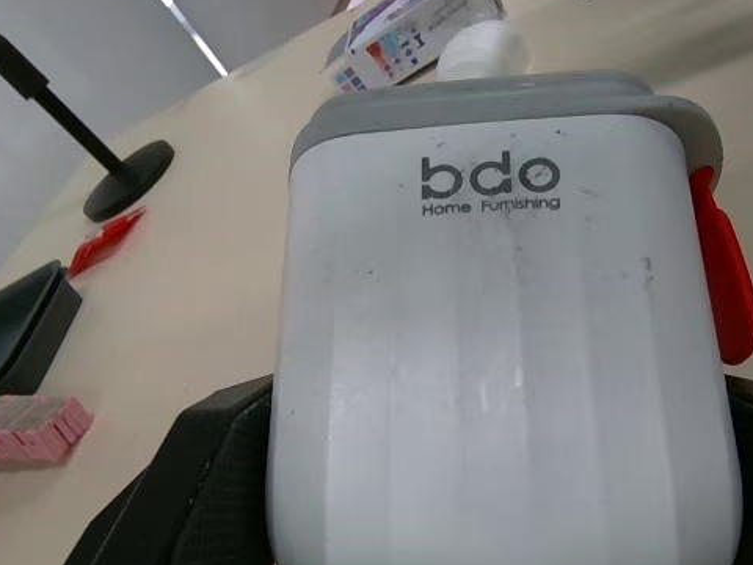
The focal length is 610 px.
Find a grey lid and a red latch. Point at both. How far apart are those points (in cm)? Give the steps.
Grey lid: at (603, 91), depth ≈ 8.9 cm
Red latch: at (728, 283), depth ≈ 9.1 cm
Gap in the image plane ≈ 3.4 cm
Depth gap = 9.1 - 8.9 = 0.2 cm
Total distance = √(gap in the image plane² + depth gap²) = √(3.4² + 0.2²) = 3.4 cm
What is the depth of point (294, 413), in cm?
7.7
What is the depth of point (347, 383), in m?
0.077
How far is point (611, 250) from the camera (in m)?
0.079
